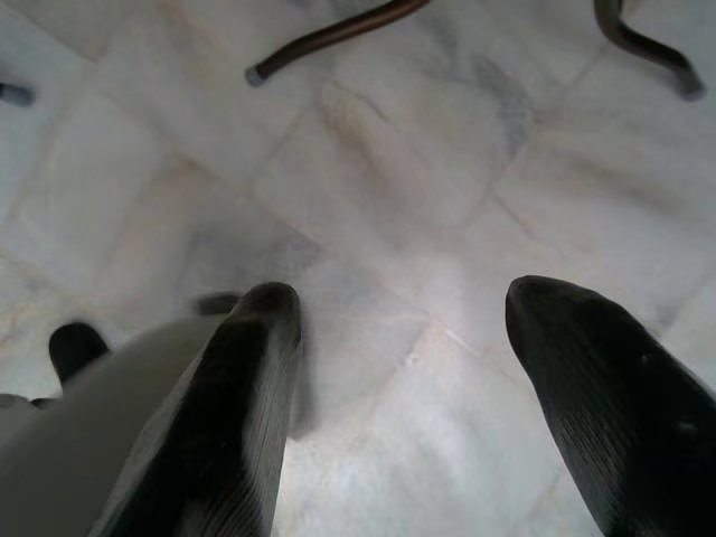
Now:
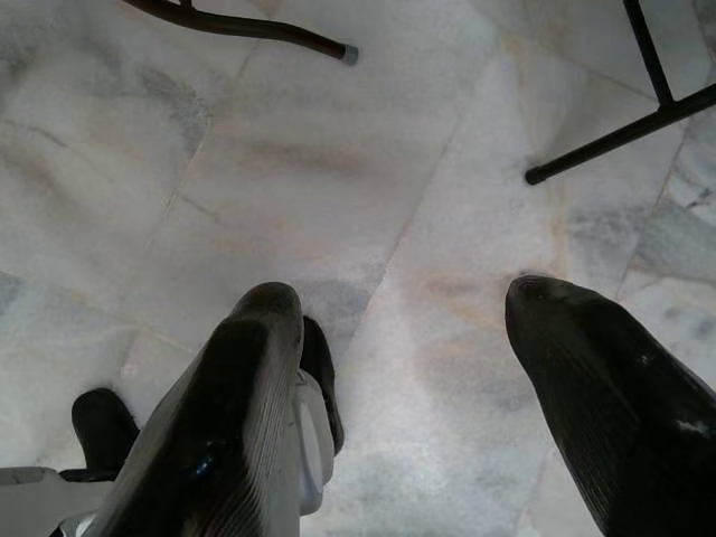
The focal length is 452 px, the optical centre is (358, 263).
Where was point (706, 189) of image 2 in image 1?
hidden
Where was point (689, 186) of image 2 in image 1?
hidden
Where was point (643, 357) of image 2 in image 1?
on the gripper
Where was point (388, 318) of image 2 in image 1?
hidden
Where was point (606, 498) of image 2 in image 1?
on the gripper
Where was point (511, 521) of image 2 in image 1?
out of view
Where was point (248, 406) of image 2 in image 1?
on the gripper
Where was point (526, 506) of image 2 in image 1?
out of view
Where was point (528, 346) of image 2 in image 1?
on the gripper
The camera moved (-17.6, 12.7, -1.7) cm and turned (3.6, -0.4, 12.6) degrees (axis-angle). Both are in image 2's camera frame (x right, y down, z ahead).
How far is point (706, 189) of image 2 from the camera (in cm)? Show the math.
Same point in image 1: hidden, so can't triangulate
Depth ≈ 67.7 cm
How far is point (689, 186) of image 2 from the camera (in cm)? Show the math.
Same point in image 1: hidden, so can't triangulate
Depth ≈ 67.6 cm
